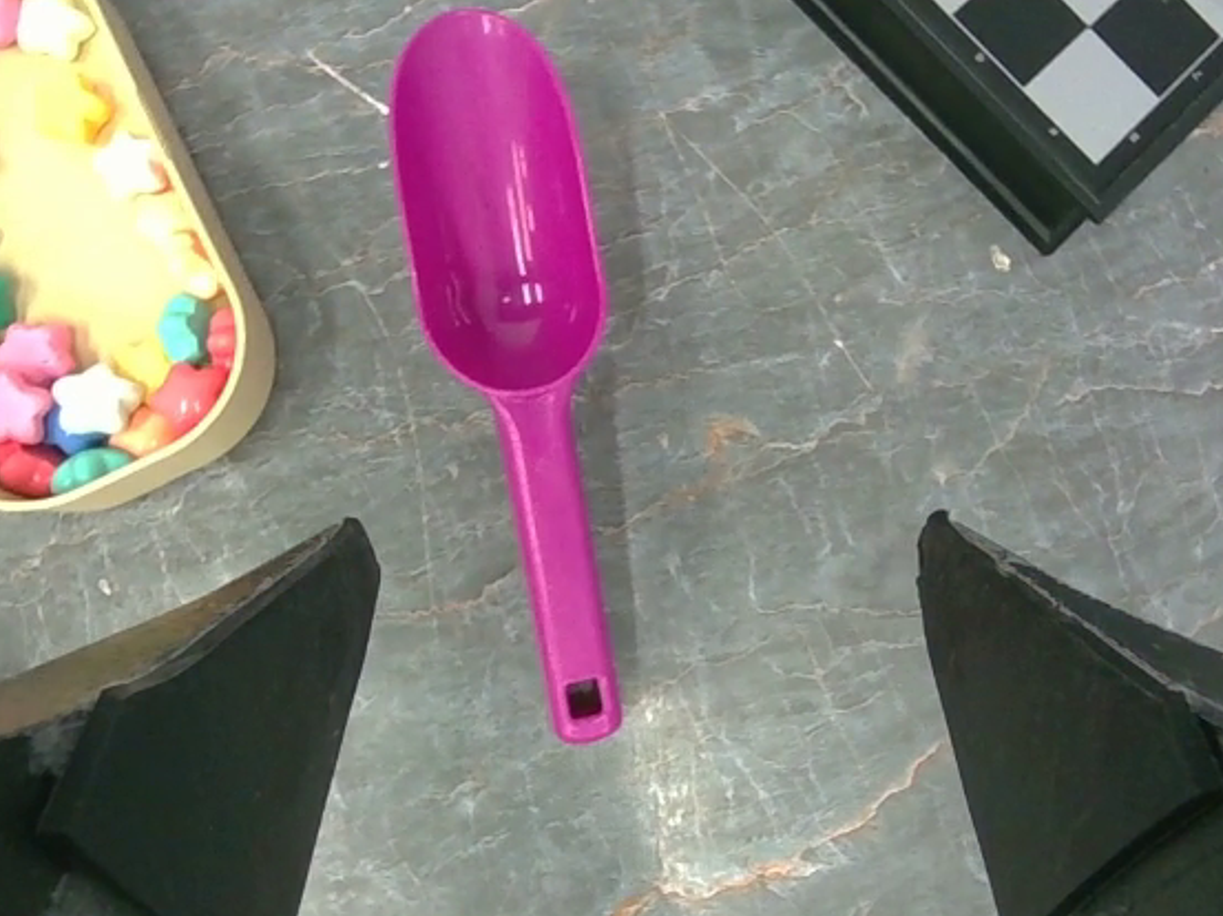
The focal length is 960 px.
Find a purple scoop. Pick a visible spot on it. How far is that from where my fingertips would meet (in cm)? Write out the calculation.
Where the fingertips would meet: at (644, 542), depth ≈ 15.0 cm
Purple scoop: at (485, 142), depth ≈ 29.7 cm
Ahead = object depth − fingertip depth = 29.7 − 15.0 = 14.7 cm
Right of the fingertips ≈ -5.1 cm
Down from the fingertips ≈ -10.7 cm
Total distance = √(ahead² + right² + down²) = √(14.7² + (-5.1)² + (-10.7)²) = 18.9 cm
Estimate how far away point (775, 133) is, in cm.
35.3
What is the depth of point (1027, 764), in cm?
10.6
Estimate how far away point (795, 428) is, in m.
0.339
